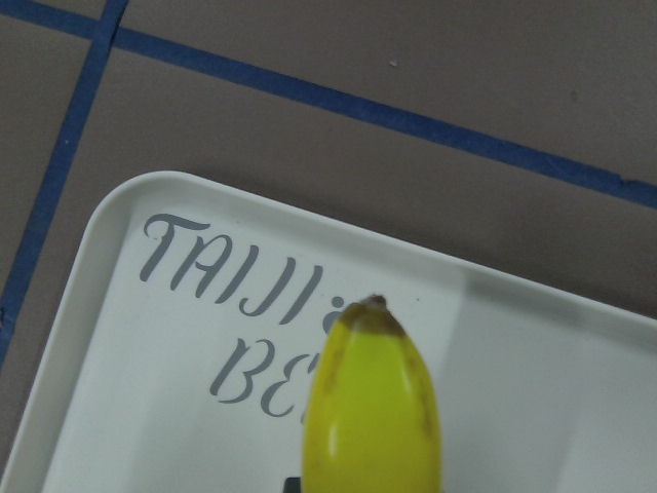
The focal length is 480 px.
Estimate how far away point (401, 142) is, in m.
0.205
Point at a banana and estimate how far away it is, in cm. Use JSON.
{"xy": [371, 421], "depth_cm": 11.5}
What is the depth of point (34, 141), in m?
0.210
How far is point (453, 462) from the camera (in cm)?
19.3
